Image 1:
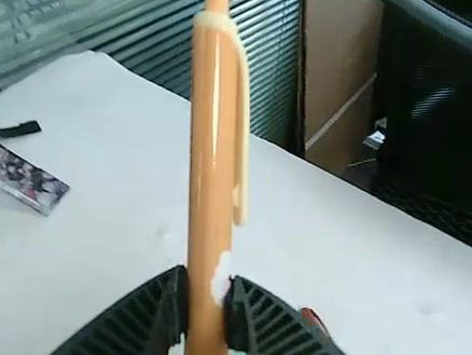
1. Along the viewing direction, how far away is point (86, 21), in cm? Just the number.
88.9
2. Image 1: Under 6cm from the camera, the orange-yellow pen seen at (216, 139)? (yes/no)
No
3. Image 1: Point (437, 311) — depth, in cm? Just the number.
46.8
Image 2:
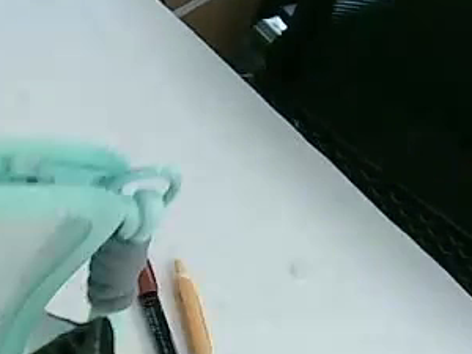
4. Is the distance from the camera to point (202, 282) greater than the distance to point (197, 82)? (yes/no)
No
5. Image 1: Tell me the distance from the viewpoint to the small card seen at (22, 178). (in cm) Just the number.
58.5
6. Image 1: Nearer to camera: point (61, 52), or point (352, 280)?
point (352, 280)
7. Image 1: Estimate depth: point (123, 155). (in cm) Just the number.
64.4
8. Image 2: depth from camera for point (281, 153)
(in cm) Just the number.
52.6
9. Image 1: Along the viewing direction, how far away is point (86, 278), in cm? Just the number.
49.5
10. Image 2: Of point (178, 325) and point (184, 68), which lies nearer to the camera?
point (178, 325)
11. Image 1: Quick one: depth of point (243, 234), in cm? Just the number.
54.0
